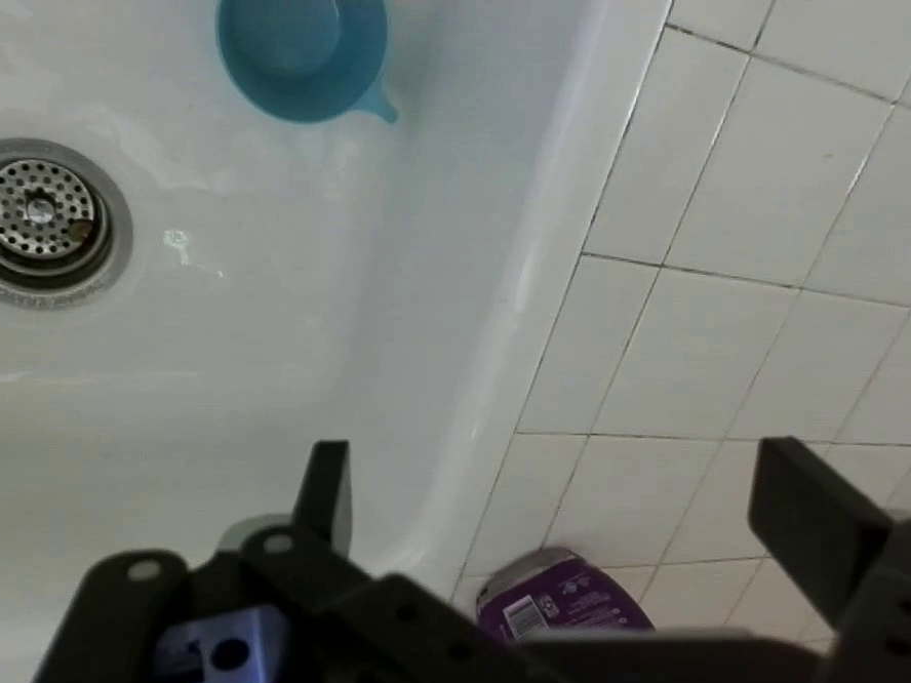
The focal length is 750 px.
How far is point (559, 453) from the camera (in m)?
0.47
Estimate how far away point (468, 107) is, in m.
0.43
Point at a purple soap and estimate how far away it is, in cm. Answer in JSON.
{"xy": [549, 593], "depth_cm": 47.7}
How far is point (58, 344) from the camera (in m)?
0.52
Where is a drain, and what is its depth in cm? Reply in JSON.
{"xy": [34, 222], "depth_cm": 48.6}
